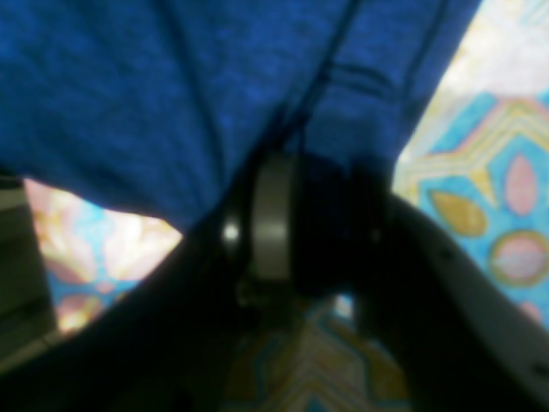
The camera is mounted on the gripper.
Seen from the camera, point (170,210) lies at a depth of 12.0 cm.
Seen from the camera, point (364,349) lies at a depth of 13.0 cm.
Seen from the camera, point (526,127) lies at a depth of 10.8 cm.
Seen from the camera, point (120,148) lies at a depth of 11.7 cm.
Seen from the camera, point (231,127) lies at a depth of 11.2 cm.
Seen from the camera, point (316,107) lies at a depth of 10.9 cm.
